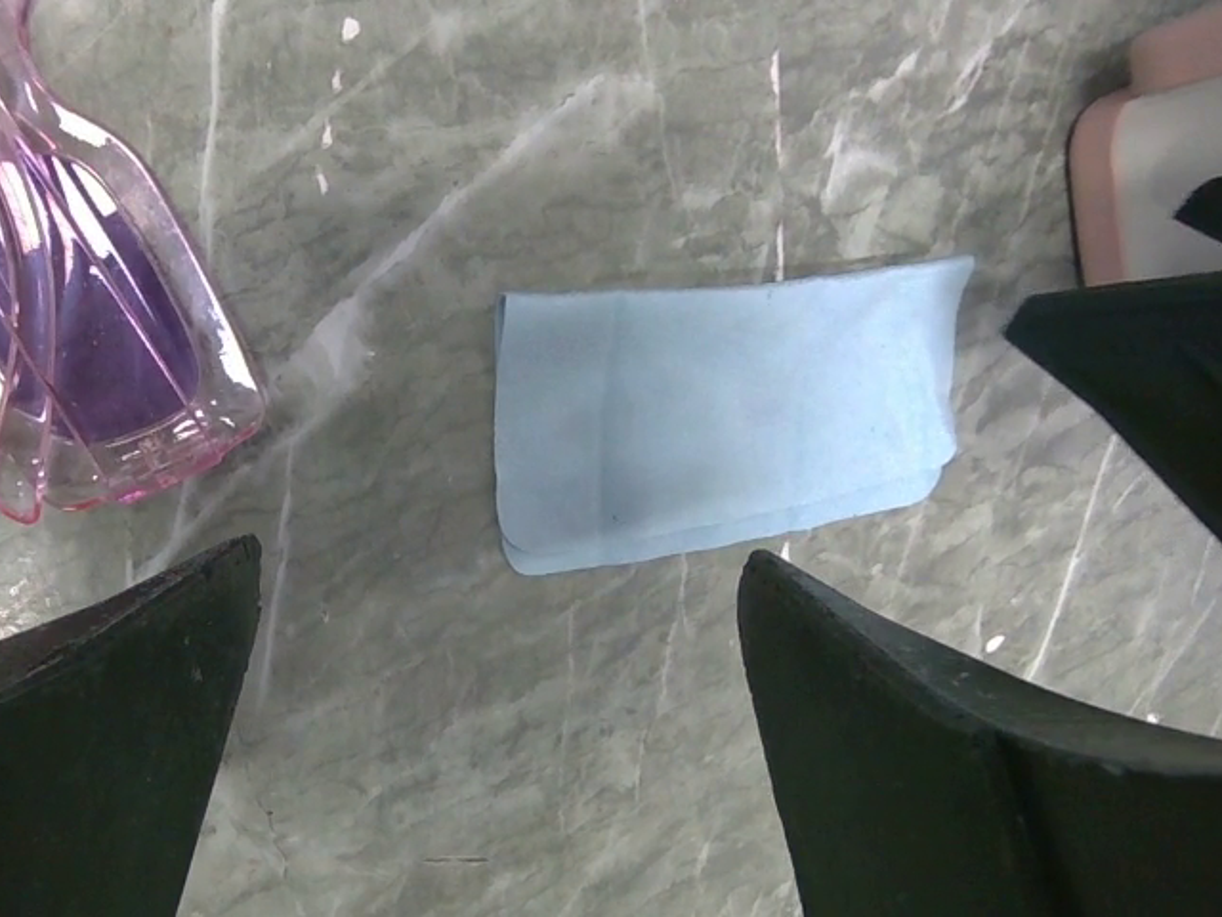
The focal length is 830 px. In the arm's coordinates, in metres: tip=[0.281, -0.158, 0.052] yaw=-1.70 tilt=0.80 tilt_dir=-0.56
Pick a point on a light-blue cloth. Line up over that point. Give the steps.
Light-blue cloth: pixel (720, 419)
Where the gripper would land: (431, 510)
Error right in the picture: about 0.075 m
Error up in the picture: about 0.019 m
Picture right, in the arm's axes = (cos(yaw), sin(yaw)) = (cos(-1.70), sin(-1.70)) = (-0.129, -0.992)
Picture up, in the arm's axes = (-sin(yaw), cos(yaw)) = (0.992, -0.129)
Move = error right * picture right + error up * picture up = 0.075 * (-0.129, -0.992) + 0.019 * (0.992, -0.129) = (0.009, -0.077) m
New position = tip + move = (0.281, -0.158) + (0.009, -0.077) = (0.290, -0.235) m
Distance to move = sqrt(0.009^2 + (-0.077)^2) = 0.078 m
Lined up already (within 0.02 m)? 0.078 >= 0.02, so no
